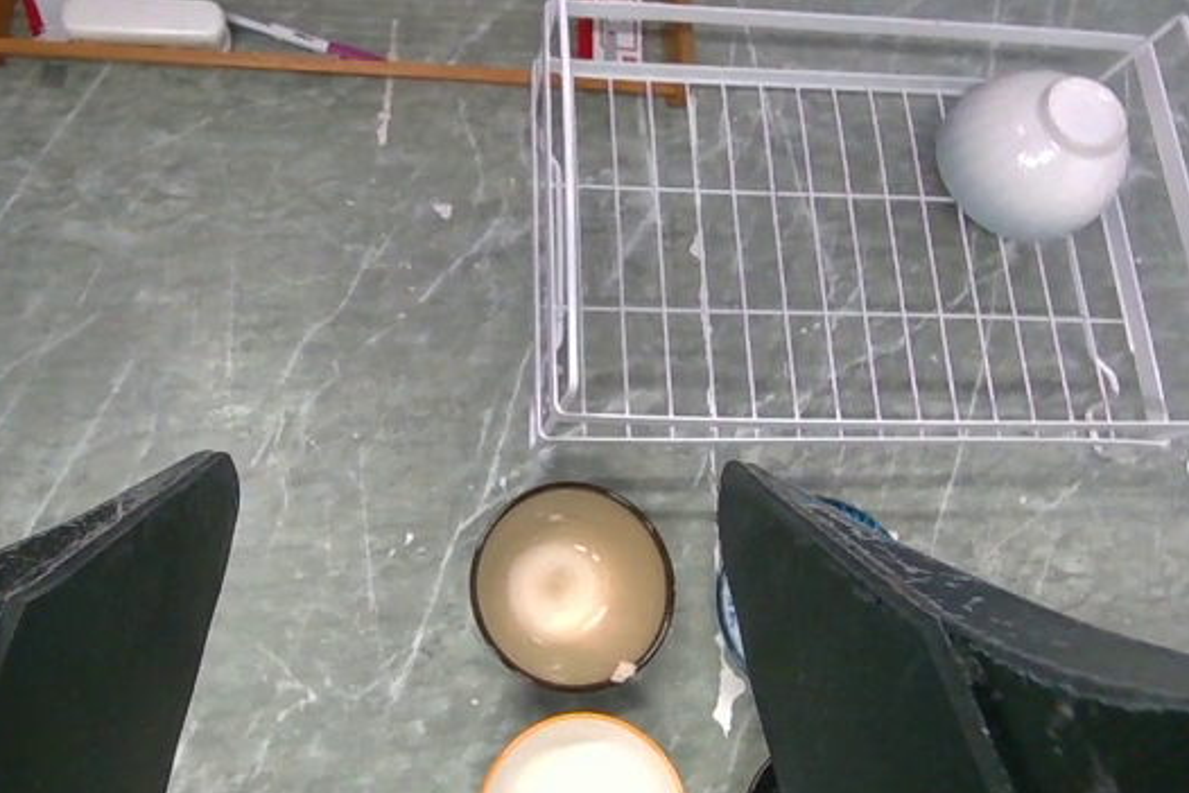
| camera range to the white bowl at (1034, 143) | 550 millimetres. |
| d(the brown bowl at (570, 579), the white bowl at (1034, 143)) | 398 millimetres. |
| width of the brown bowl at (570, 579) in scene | 112 millimetres. |
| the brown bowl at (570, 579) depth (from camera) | 530 millimetres. |
